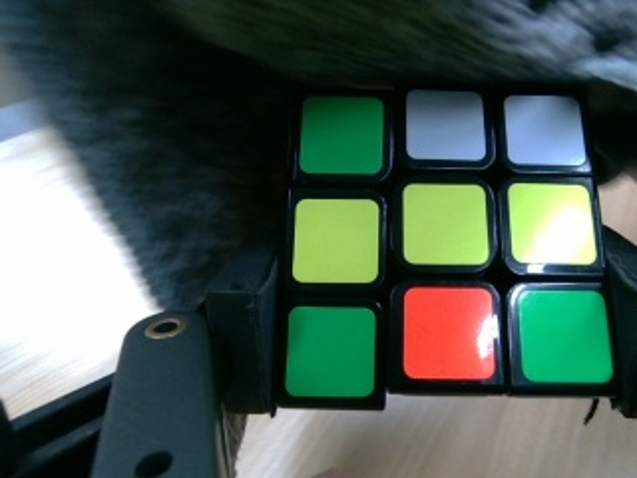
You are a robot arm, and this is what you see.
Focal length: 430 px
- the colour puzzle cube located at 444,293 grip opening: 63 mm
